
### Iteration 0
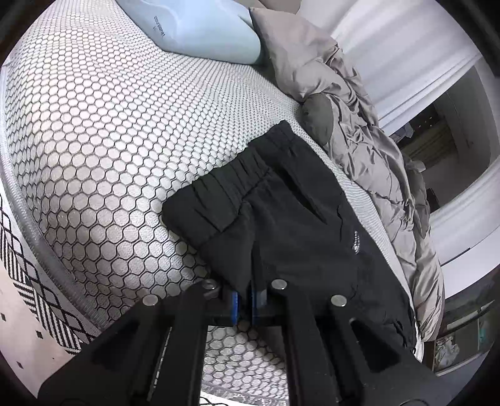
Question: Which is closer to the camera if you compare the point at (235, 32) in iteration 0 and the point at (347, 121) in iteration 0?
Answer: the point at (235, 32) in iteration 0


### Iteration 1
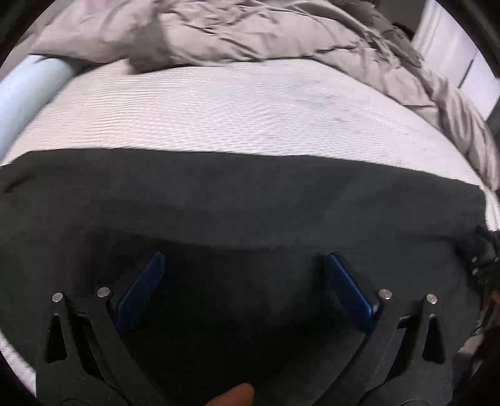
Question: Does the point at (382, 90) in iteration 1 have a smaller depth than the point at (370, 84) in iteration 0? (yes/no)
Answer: yes

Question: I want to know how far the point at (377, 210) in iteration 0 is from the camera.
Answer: roughly 75.8 centimeters

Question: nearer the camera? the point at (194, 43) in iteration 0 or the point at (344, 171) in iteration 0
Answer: the point at (194, 43) in iteration 0

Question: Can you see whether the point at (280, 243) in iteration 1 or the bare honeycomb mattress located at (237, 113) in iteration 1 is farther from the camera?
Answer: the bare honeycomb mattress located at (237, 113) in iteration 1

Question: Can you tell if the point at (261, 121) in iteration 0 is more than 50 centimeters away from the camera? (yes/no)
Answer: no

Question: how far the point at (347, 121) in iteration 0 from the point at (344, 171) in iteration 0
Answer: roughly 19.9 centimeters

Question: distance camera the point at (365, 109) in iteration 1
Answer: roughly 33.5 centimeters

